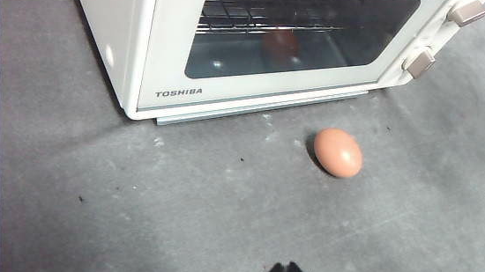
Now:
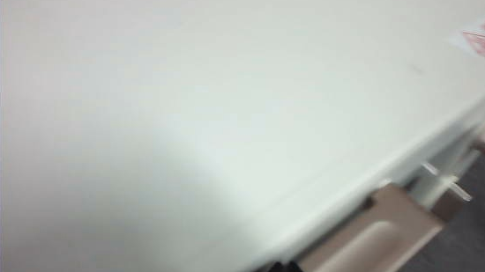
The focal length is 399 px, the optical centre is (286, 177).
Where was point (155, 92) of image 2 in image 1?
out of view
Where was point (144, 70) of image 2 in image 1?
out of view
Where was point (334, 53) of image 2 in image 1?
out of view
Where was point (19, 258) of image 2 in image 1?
out of view
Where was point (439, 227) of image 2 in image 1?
out of view
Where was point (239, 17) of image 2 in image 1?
out of view
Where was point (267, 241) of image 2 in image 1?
out of view
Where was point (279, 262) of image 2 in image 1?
on the gripper
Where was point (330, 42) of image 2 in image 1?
out of view
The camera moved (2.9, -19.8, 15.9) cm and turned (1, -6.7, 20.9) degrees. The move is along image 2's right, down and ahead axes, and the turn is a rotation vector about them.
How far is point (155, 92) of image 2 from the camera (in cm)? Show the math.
In image 1: out of view, so can't triangulate
Depth by eye ≈ 15.1 cm
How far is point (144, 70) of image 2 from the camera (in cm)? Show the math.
In image 1: out of view, so can't triangulate
Depth by eye ≈ 15.7 cm
